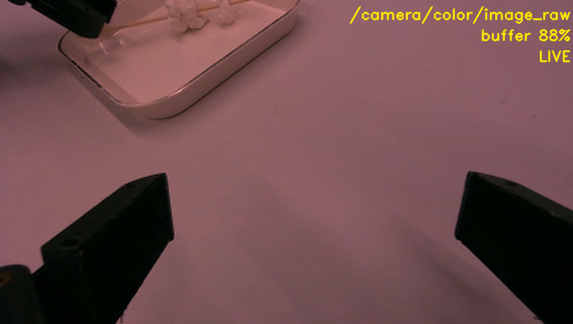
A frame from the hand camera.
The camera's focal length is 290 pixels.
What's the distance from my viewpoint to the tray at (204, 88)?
7.0 inches
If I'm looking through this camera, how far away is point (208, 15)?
9.6 inches
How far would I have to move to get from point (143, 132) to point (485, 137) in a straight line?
7.2 inches
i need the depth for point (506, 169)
5.0 inches
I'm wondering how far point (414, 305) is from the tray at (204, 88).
6.0 inches
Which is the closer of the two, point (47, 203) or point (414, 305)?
point (414, 305)
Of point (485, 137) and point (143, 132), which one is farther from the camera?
point (143, 132)
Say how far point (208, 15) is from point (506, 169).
9.2 inches
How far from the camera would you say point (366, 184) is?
5.2 inches
